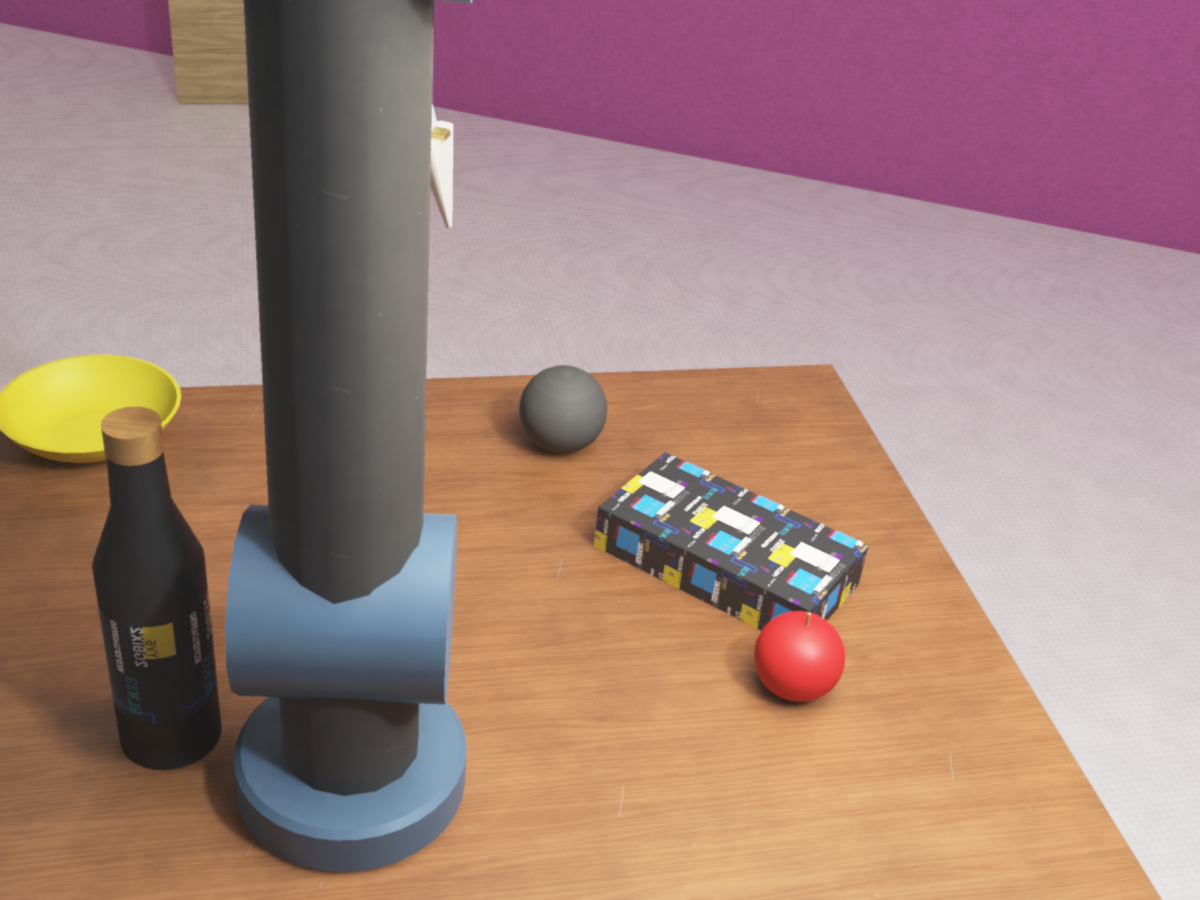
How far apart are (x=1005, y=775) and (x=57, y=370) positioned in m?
0.779

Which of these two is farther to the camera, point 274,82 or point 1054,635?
point 1054,635

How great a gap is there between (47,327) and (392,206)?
2148 millimetres

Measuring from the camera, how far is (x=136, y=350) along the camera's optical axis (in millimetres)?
2512

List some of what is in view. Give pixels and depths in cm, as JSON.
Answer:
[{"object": "box", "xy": [728, 544], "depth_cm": 99.8}, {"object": "bowl", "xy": [78, 402], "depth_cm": 112.8}]

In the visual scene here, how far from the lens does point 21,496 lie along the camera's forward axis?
103.5cm

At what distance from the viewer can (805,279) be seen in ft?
9.692

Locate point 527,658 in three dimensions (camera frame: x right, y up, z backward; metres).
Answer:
(-0.049, -0.140, -0.941)

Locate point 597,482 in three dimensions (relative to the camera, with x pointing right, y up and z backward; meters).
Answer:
(-0.002, -0.026, -1.110)

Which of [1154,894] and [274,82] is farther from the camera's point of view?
[1154,894]

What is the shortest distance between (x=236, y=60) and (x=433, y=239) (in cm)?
84.0

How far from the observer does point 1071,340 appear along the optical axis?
283.6cm

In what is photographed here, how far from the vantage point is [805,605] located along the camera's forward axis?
0.951 meters

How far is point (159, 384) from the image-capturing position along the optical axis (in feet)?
3.699

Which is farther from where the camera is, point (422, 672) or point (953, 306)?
point (953, 306)

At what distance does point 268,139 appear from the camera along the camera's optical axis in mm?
593

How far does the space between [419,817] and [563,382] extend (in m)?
0.412

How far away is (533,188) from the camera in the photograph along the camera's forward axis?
3.205 meters
